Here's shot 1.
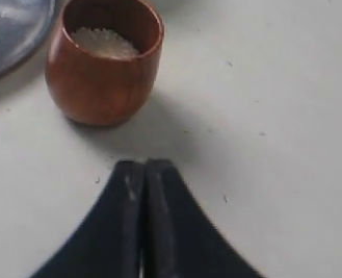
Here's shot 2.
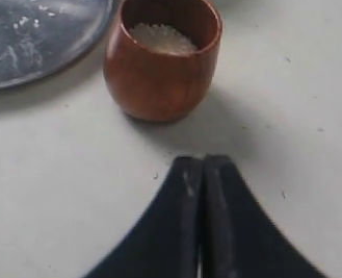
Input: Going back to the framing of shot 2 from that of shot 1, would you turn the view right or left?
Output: left
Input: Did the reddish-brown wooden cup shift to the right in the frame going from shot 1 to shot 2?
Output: yes
